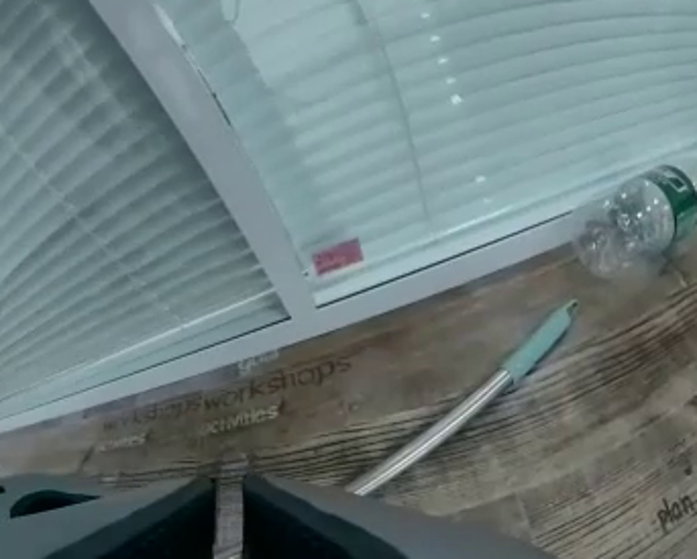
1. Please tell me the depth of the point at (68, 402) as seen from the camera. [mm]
347 millimetres
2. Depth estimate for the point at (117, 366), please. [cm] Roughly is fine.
35 centimetres
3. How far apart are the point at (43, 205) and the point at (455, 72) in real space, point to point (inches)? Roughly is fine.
17 inches
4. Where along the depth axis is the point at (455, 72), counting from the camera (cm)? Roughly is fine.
28 centimetres
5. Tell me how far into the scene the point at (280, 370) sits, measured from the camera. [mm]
355 millimetres
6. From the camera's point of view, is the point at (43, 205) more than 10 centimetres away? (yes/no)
yes
